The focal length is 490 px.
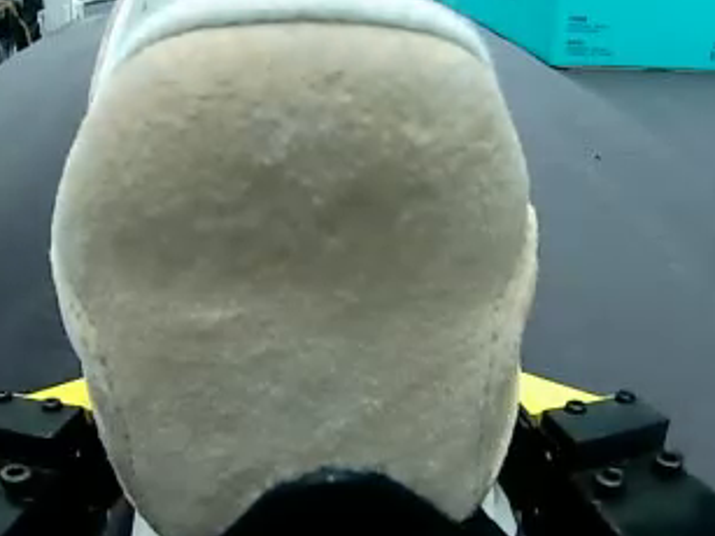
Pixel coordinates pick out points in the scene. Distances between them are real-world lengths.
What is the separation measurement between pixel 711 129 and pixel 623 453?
0.352 m

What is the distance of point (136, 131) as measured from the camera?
4.9 cm

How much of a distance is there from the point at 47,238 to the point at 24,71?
0.445 meters

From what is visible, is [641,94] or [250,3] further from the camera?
[641,94]

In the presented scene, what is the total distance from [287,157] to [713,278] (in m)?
0.213

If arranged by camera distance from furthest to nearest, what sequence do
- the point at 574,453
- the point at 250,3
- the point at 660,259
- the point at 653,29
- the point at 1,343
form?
the point at 653,29, the point at 660,259, the point at 1,343, the point at 574,453, the point at 250,3

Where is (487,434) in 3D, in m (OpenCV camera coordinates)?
(0.019, 0.025, 0.068)

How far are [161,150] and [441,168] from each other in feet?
0.103

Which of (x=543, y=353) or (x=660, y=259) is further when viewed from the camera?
(x=660, y=259)

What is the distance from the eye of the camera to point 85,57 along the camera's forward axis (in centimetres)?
49.2

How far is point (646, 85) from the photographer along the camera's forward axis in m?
0.369

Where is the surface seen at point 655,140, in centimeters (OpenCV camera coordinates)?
(20.5, -7.7, 28.1)

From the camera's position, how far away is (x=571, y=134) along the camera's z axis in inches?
11.29

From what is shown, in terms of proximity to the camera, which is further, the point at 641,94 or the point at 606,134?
the point at 641,94

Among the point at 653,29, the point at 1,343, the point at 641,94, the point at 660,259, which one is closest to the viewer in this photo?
the point at 1,343

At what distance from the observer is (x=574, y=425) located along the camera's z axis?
0.076 meters

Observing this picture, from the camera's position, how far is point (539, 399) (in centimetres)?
9.4

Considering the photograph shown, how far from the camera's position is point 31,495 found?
56 millimetres

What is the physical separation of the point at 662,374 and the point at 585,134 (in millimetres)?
194

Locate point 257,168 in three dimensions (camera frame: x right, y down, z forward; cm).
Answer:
(-1.1, -1.0, 5.1)

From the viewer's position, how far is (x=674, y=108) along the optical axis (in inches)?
12.98

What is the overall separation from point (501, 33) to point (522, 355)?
1.420 feet

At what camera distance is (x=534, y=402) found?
0.094 m
